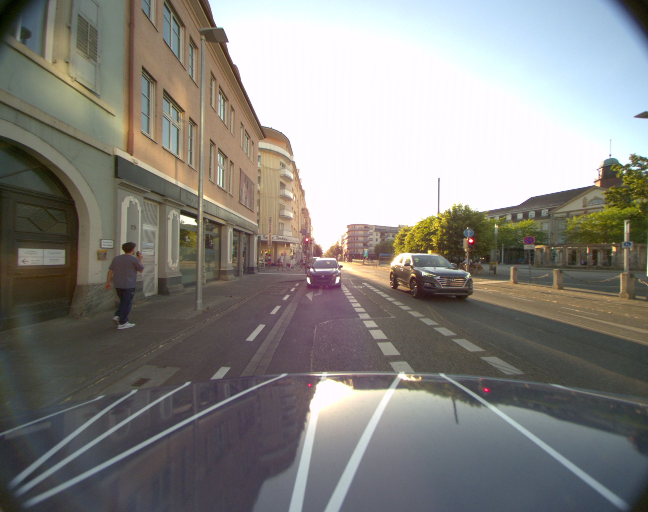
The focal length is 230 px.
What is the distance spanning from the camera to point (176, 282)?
804 cm

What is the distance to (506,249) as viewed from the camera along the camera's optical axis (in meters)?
62.1

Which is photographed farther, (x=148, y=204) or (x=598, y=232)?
(x=598, y=232)

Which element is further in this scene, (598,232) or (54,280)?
(598,232)

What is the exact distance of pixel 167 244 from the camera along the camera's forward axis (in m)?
7.55

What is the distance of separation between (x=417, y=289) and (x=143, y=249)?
29.2ft

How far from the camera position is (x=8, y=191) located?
402cm

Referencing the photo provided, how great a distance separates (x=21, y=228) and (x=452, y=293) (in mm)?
10459

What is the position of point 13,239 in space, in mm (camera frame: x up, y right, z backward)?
(340, -5530, -4040)

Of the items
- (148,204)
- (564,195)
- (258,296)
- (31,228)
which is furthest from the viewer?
(564,195)

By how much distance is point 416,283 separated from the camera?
798 centimetres

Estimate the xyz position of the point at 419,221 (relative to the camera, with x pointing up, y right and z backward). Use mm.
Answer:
(5380, 13849, -33366)

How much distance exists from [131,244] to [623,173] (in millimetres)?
22015

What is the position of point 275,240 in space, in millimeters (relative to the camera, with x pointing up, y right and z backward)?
(2448, -6942, -31434)

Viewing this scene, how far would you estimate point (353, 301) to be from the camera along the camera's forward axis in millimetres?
8296

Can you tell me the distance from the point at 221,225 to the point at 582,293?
18.1 m

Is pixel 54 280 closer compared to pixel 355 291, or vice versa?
pixel 54 280

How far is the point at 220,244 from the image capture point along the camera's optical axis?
40.2 ft

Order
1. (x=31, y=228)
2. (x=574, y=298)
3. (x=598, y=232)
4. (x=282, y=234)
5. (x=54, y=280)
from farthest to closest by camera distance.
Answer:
(x=598, y=232), (x=282, y=234), (x=574, y=298), (x=31, y=228), (x=54, y=280)

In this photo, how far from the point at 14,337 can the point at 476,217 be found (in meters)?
27.0

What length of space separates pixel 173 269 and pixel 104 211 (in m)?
2.77

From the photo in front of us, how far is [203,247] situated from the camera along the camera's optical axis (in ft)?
33.6

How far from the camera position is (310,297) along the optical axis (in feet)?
30.3
